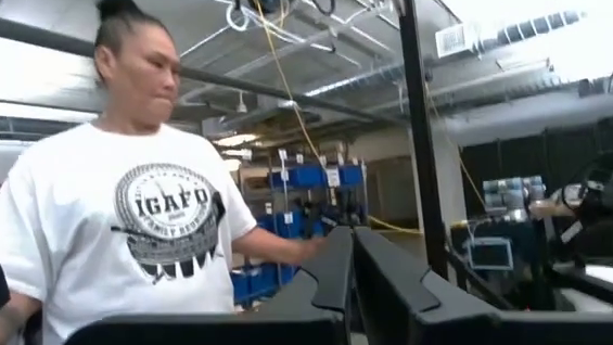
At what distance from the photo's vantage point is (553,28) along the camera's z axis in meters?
3.092

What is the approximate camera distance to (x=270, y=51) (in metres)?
3.801

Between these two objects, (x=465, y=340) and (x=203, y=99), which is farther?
(x=203, y=99)

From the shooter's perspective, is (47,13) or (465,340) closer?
(465,340)

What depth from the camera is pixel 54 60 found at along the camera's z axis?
343.3 cm

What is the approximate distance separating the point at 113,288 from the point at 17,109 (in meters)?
4.293

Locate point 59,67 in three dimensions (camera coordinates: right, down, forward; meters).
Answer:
(-2.424, -1.026, 3.545)

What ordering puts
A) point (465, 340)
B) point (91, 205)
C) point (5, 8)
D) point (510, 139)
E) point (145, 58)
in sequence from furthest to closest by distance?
1. point (510, 139)
2. point (5, 8)
3. point (145, 58)
4. point (91, 205)
5. point (465, 340)

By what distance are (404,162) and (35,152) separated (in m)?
4.780

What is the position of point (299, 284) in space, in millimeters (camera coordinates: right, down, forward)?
(-1, 22, 67)

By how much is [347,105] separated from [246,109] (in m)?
1.451

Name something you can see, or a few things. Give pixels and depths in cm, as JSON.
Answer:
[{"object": "person", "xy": [157, 231], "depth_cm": 65.4}]

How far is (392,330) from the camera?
6.9 centimetres

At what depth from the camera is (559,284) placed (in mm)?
822

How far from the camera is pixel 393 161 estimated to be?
504.1 cm

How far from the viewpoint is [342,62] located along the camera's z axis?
416.1 centimetres

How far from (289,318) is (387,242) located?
0.061 meters

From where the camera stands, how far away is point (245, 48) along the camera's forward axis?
12.039ft
